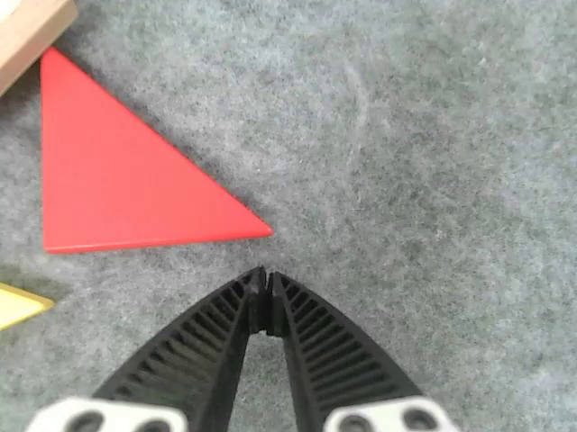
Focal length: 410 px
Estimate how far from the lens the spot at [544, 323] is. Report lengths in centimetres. The spot at [544, 323] is at a depth of 14.9 centimetres.
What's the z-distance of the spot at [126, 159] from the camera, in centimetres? The estimated depth of the spot at [126, 159] from the camera is 12.6 centimetres.
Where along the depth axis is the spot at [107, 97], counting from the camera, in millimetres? The camera is separated from the spot at [107, 97] by 127 millimetres.
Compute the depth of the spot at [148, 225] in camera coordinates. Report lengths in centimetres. From the viewpoint of this photo, the spot at [148, 225] is 12.4 centimetres away.
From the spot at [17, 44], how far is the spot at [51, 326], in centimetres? The Euclidean distance from the spot at [17, 44] to the spot at [51, 326] measures 8.5 centimetres.
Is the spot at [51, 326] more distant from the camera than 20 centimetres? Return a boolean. False
